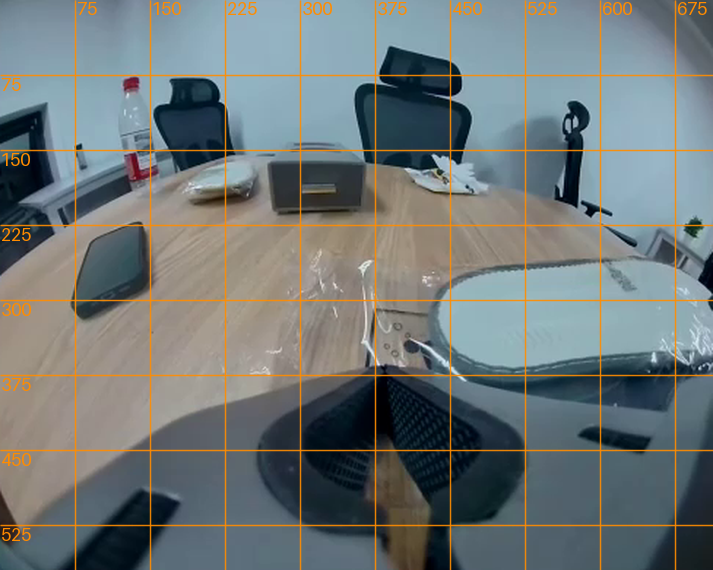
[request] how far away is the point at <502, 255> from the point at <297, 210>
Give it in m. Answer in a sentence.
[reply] From the point at <297, 210> to the point at <502, 255> it is 0.257 m.
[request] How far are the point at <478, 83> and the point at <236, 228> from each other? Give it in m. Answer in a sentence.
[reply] A straight line from the point at <478, 83> to the point at <236, 228> would be 1.465 m long.
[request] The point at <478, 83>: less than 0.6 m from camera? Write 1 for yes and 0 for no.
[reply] 0
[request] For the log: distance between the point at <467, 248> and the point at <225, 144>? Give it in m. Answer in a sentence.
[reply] Between the point at <467, 248> and the point at <225, 144>, the distance is 1.531 m.
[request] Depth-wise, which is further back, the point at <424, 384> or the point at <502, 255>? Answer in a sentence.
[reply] Looking at the point at <424, 384> and the point at <502, 255>, the one further back is the point at <502, 255>.
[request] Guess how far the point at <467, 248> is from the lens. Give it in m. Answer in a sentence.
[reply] In camera coordinates, the point at <467, 248> has a depth of 0.226 m.
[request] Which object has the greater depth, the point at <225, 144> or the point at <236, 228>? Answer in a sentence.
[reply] Of the point at <225, 144> and the point at <236, 228>, the one farther from the camera is the point at <225, 144>.
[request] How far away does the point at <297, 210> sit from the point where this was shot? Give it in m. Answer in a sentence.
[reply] The distance between the camera and the point at <297, 210> comes out to 0.271 m.
